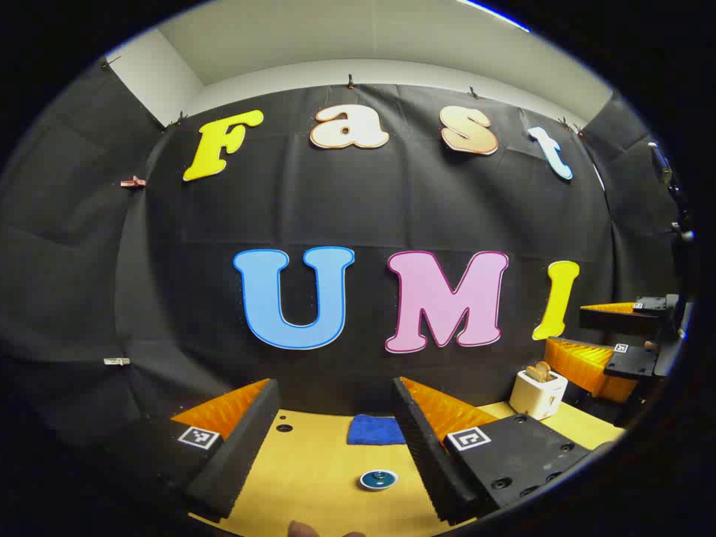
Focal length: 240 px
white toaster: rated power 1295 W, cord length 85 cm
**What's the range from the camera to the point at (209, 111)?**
The camera is 0.662 metres from the point at (209, 111).

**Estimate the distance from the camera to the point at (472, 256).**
Depth: 0.602 metres.

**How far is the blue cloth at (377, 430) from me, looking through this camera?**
0.568 metres or so.

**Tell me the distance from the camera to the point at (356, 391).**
That's 0.641 metres.

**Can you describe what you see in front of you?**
I see a black gripper with orange fingers over a yellow tabletop with a folded blue cloth and a small round dish on it, a white toaster off to the right, and a black backdrop with colourful letters spelling "Fast UMI".

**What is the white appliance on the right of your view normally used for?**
It is normally used for toasting slices of bread.

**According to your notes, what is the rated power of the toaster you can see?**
The toaster's rated power is 1295 W.

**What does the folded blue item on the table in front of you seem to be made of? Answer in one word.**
Fabric.

